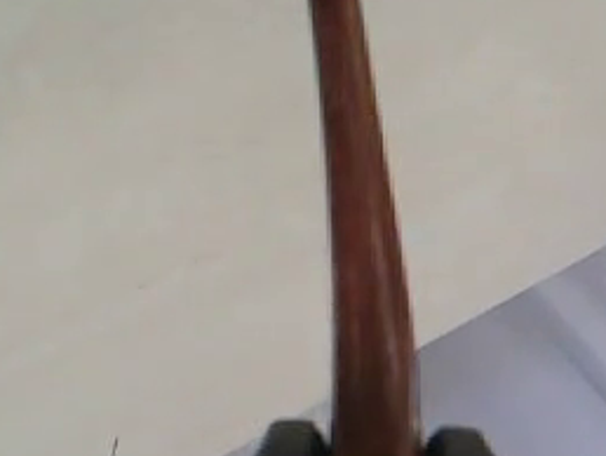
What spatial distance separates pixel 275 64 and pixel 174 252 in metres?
0.106

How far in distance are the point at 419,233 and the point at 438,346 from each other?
1.311 ft

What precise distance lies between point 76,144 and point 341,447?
0.359 meters

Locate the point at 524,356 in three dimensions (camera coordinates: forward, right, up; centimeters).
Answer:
(102.7, 19.8, -11.4)

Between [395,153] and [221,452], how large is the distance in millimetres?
229

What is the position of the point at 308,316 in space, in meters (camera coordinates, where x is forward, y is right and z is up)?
(0.650, 0.003, -0.050)

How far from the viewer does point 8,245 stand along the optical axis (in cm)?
47.0

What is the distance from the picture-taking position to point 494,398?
3.288 ft

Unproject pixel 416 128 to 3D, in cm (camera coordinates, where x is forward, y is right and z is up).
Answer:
(57.9, 5.7, 5.0)

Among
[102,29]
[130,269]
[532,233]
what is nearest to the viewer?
[102,29]

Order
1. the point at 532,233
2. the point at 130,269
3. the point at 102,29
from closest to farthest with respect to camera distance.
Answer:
the point at 102,29, the point at 130,269, the point at 532,233

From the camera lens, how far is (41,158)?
448 millimetres

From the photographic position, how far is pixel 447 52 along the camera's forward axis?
1.800 ft

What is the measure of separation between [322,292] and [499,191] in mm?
122

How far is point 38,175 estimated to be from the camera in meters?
0.453

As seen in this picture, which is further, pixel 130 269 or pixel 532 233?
pixel 532 233

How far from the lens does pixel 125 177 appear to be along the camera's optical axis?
48.2 centimetres

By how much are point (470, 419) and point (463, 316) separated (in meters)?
0.255

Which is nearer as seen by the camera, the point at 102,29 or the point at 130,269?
the point at 102,29

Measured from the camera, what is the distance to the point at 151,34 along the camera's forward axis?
0.435 meters

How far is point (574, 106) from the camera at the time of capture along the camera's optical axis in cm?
65.5

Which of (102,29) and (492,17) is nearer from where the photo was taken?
(102,29)

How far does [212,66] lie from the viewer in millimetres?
467
